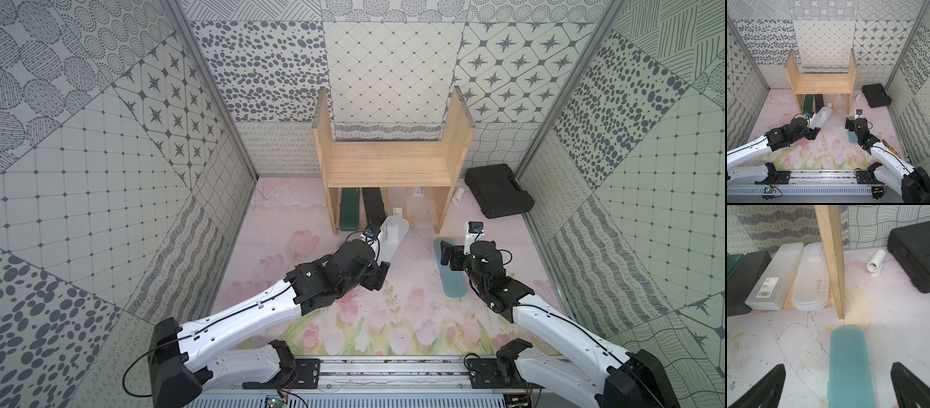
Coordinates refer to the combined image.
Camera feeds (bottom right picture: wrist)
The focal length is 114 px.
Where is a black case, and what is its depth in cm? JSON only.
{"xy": [743, 284], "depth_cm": 26.6}
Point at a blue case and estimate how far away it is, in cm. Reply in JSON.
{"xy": [849, 363], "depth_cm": 21.4}
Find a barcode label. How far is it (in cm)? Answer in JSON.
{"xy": [774, 278], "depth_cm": 26.3}
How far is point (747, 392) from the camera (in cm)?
6.9
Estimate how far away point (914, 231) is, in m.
0.35
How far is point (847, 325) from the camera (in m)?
0.28
